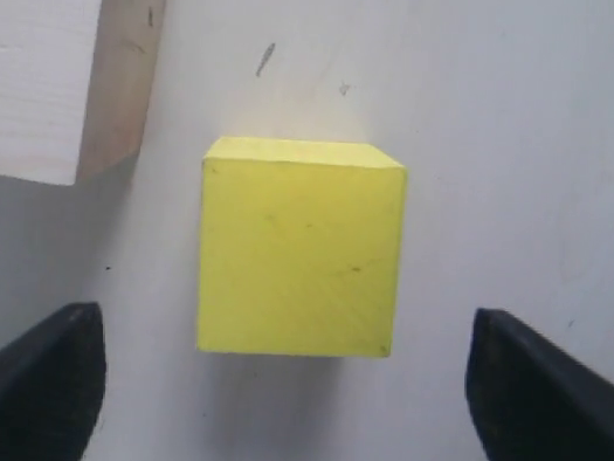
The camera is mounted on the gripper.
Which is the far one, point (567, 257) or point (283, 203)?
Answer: point (567, 257)
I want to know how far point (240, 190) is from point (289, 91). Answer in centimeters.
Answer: 6.9
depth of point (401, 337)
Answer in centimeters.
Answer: 24.6
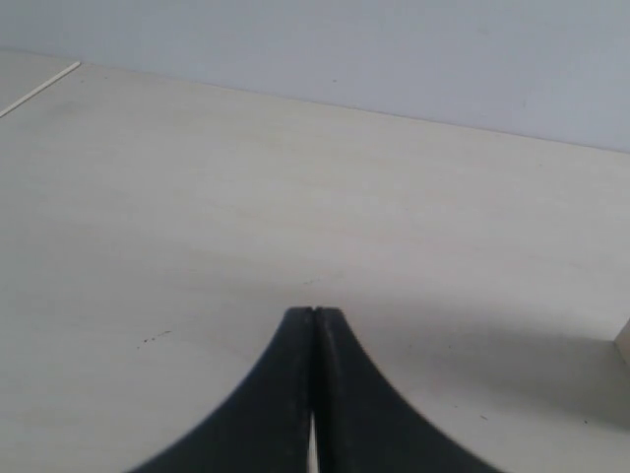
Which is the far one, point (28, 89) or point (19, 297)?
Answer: point (28, 89)
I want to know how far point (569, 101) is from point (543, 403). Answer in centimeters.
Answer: 45.9
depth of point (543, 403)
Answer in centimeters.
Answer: 32.0
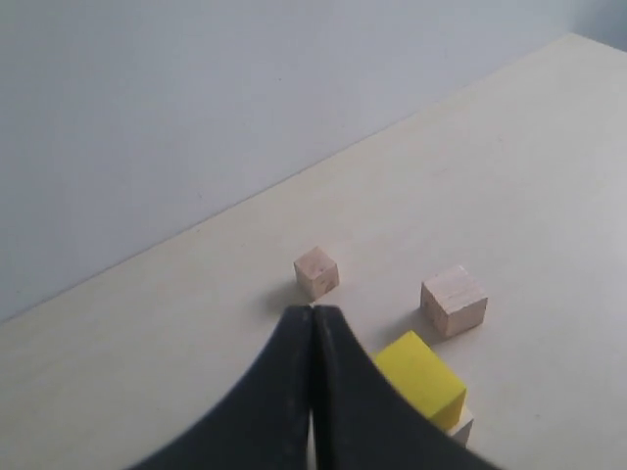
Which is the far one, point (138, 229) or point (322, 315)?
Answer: point (138, 229)
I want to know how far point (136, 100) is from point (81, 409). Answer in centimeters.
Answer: 34.6
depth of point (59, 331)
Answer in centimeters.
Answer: 60.2
